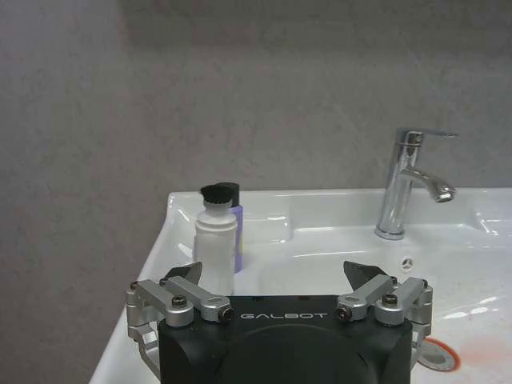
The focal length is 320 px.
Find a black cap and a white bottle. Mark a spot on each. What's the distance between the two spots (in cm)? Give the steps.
Black cap: pixel (216, 194), depth ≈ 29.4 cm
White bottle: pixel (216, 223), depth ≈ 28.8 cm
Gap across the image ≈ 2.7 cm
Depth gap = 29.4 − 28.8 = 0.6 cm
Straight-line distance = √(gap across the image² + depth gap²) = √(2.7² + 0.6²) = 2.8 cm
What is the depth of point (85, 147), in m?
0.534
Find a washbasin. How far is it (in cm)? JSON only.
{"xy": [301, 234], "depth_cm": 56.5}
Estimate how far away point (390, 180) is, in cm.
53.5
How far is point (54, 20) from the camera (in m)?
0.476
